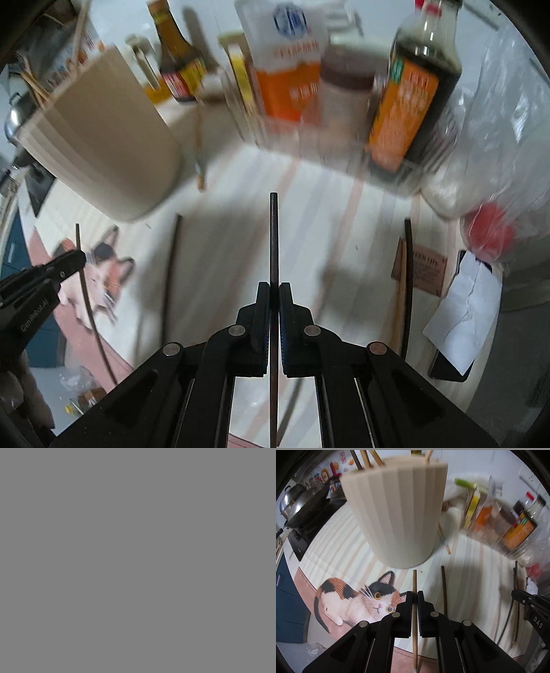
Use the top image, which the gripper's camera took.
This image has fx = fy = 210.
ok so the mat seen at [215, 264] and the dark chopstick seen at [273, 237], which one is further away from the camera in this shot The mat is the farther one.
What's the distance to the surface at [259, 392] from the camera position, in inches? Maybe 6.3 inches.
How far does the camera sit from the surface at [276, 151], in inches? Maybe 9.8 inches.
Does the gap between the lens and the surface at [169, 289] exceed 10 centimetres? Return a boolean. true
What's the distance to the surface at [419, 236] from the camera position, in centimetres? It's roughly 19.4 centimetres from the lens.
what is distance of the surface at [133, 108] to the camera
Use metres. 0.143 metres, roughly.
